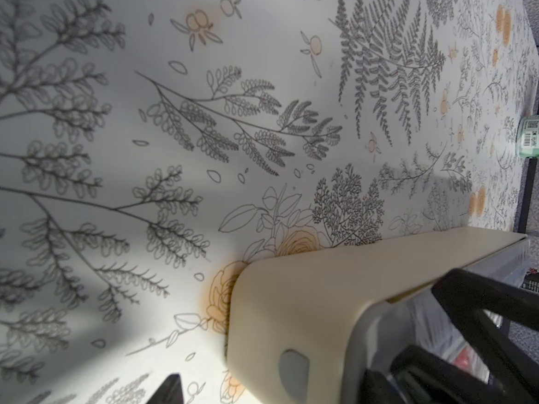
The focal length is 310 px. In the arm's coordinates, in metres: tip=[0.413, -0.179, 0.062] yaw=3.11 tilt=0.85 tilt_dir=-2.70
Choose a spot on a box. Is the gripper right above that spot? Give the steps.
Box: at (326, 300)
Where the gripper would land: (198, 337)
Gap right in the picture ≈ 0.018 m
Gap up in the picture ≈ 0.022 m
Picture right, in the arm's axes = (cos(yaw), sin(yaw)) = (cos(3.11), sin(3.11)) = (-1.000, 0.032)
Picture up, in the arm's axes = (-sin(yaw), cos(yaw)) = (-0.032, -1.000)
Move = gap right × picture right + gap up × picture up = 0.018 × (-1.000, 0.032) + 0.022 × (-0.032, -1.000) = (-0.019, -0.021) m
Goal = tip + move = (0.413, -0.179) + (-0.019, -0.021) = (0.394, -0.200) m
Distance to move = √((-0.019)² + (-0.021)²) = 0.028 m
Lined up (within 0.02 m)? 0.028 ≥ 0.02, so no
